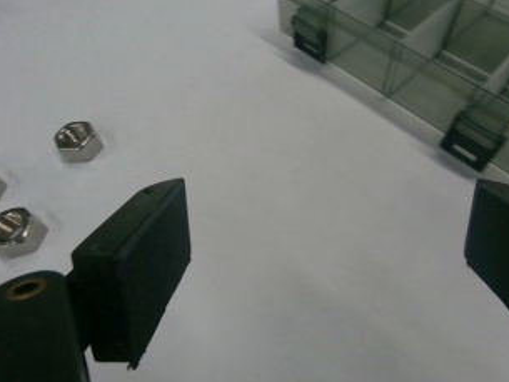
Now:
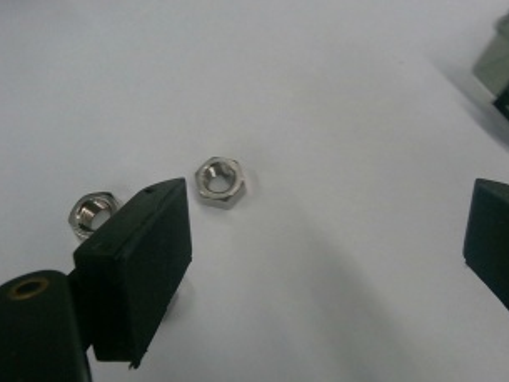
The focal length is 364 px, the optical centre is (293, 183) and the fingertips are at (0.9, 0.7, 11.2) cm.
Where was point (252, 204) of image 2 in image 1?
[109, 153]
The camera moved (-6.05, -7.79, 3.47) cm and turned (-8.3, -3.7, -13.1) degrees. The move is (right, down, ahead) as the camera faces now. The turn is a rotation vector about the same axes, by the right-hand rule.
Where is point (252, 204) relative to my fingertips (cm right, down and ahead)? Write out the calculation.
Match in image 1: (109, 153)
Lens distortion: small
Without the rotation = (109, 153) rotated by (8.3, 3.7, 13.1) degrees = (150, 62)
Shift in y = 62 − 204 = -142 px
Pixels from centre = 62 − 183 = -121 px
Depth = (focal length × move down − pixels from centre × move ahead) ÷ shift = (364 × (-7.79) − (-121) × 3.47) ÷ (-142) = (-2835.56 − (-419.87)) ÷ (-142) = -2415.69 ÷ (-142) = 17.0 cm
Right of the camera = (x − centre x) × depth ÷ focal length = (252 − 293) × 17.0 ÷ 364 = -1.9 cm
Down from the camera = (y − centre y) × depth ÷ focal length = (204 − 183) × 17.0 ÷ 364 = 1.0 cm
From the fingertips = (right, down, depth) − fingertips = (-1.9, 1.0, 17.0) − (0.9, 0.7, 11.2) = (-2.8, 0.3, 5.8) cm
Would the fingertips close on that exact spot? no
